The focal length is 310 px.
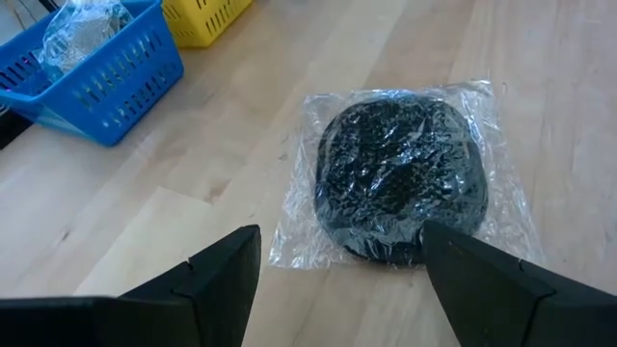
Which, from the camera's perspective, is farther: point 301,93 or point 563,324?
point 301,93

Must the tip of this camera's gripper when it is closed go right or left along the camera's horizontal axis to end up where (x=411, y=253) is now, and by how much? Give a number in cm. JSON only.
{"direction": "right", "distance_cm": 2.8}

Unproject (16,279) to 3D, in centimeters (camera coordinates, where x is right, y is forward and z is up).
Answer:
(-16.7, 17.5, -5.7)

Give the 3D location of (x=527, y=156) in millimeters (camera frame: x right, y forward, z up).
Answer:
(94, 134, 9)

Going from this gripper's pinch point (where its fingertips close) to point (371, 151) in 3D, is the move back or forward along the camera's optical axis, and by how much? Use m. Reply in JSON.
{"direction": "forward", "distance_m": 0.032}

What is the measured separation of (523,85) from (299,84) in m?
0.129

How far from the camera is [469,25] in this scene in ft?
0.652

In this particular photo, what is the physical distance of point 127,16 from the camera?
9.44 inches

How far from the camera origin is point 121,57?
0.689ft

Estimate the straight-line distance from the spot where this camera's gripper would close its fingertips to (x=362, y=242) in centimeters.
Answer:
2.1

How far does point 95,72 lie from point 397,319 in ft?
0.737

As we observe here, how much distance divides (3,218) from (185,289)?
0.796 feet

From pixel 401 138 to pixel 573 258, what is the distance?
76 millimetres

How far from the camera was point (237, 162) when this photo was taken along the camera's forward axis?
0.182 meters

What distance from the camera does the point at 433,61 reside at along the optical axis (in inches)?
7.39

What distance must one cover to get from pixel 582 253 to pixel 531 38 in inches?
5.14

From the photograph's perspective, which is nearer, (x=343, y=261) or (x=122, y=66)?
(x=343, y=261)

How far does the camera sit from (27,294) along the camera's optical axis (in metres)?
0.166

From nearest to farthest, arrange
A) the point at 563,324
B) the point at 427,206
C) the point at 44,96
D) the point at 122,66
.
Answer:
the point at 563,324 → the point at 427,206 → the point at 44,96 → the point at 122,66

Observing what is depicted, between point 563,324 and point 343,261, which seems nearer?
point 563,324

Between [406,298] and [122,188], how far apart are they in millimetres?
180

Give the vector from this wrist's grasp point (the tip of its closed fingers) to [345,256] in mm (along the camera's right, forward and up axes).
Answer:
(4, 21, -14)

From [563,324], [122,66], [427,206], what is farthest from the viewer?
[122,66]

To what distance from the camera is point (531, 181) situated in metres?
0.127

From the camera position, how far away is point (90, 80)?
0.646 feet

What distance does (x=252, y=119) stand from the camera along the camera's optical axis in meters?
0.203

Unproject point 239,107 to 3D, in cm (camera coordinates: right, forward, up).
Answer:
(-4.9, 21.5, 4.8)
